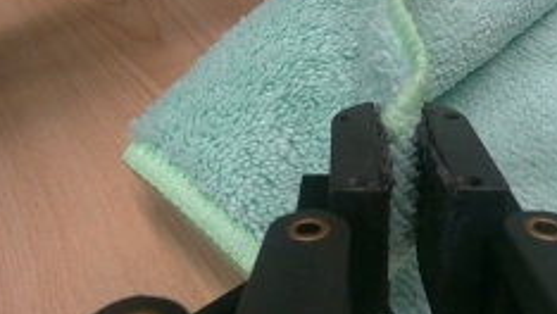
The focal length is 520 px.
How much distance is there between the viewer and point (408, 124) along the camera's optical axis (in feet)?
0.33

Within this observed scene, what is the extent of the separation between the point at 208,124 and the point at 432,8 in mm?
61

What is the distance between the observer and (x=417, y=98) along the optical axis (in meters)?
0.11

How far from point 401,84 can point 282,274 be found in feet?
0.20

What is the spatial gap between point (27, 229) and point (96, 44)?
8.5 cm

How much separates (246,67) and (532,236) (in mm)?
91

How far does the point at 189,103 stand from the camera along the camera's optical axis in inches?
5.19

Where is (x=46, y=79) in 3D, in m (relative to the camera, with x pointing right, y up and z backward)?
(-0.092, 0.032, -0.221)

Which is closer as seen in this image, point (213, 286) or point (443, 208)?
point (443, 208)

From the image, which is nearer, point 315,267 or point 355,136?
point 315,267

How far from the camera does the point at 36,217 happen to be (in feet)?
0.58

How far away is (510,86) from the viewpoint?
115 millimetres

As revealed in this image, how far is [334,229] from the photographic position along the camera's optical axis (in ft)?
0.23

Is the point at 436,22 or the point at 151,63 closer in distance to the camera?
the point at 436,22

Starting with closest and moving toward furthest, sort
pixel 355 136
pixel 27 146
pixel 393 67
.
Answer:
pixel 355 136 → pixel 393 67 → pixel 27 146

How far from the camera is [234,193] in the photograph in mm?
106

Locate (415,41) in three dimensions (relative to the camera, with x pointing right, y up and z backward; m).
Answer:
(0.031, 0.026, -0.113)

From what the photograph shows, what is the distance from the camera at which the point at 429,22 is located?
119mm

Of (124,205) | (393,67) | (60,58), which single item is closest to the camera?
(393,67)

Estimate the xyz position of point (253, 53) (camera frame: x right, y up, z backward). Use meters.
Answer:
(-0.006, 0.028, -0.140)

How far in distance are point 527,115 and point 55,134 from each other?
6.35 inches

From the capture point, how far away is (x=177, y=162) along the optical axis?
0.12 metres

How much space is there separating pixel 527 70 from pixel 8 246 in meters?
0.16
